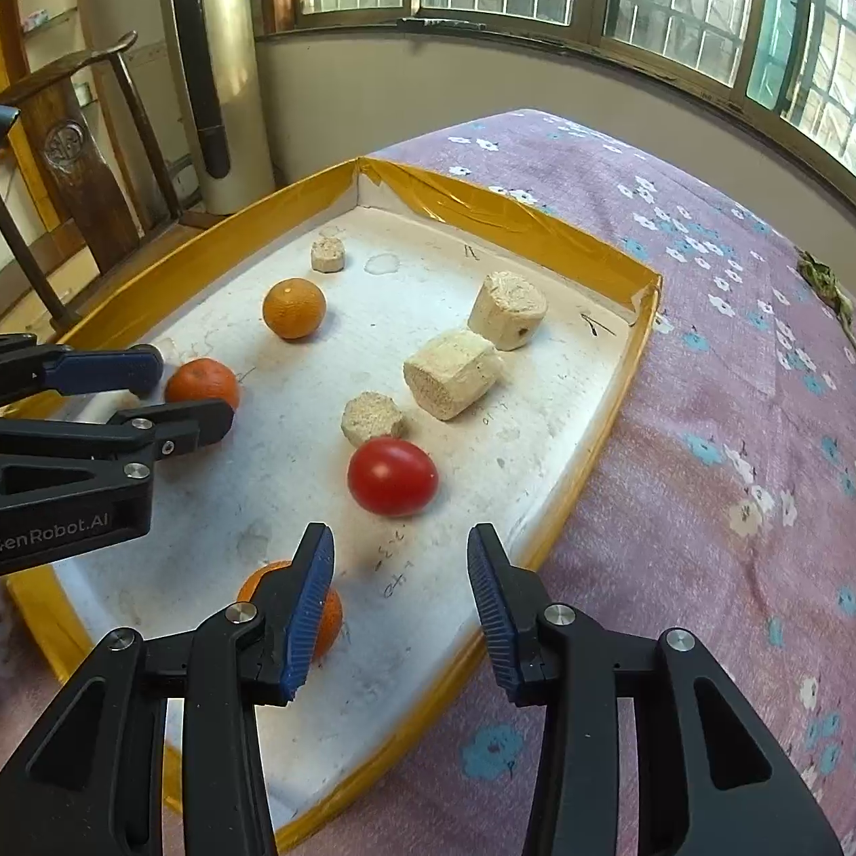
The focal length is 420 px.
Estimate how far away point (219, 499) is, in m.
0.164
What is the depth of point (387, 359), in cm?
20.5
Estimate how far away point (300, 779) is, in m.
0.104
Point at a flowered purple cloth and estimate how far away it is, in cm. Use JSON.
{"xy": [730, 514], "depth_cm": 15.3}
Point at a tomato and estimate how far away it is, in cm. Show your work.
Location: (391, 475)
Edge pixels: (348, 469), (438, 486)
Size in pixels = √((438 - 348)² + (486 - 469)²) = 92 px
Physical size ≈ 3.3 cm
Distance from the camera = focal length × physical size / size in pixels = 420 × 3.3 / 92 = 15.1 cm
